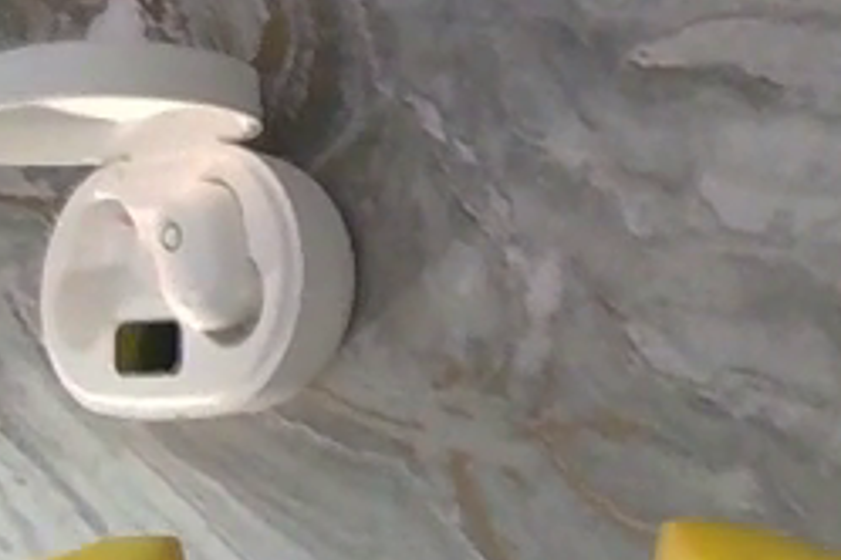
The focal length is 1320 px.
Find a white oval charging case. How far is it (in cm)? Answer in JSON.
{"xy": [197, 258], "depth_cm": 18.8}
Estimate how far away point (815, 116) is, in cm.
15.8
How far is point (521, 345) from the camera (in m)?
0.18
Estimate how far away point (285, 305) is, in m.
0.18
